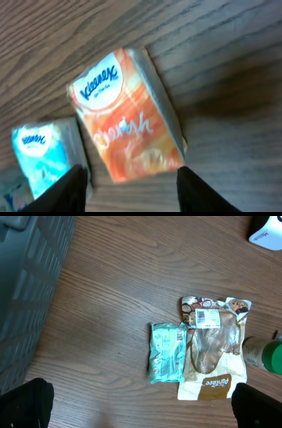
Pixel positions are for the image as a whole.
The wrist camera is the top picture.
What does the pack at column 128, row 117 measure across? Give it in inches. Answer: 2.2 in.
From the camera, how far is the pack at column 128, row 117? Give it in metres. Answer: 0.108 m.
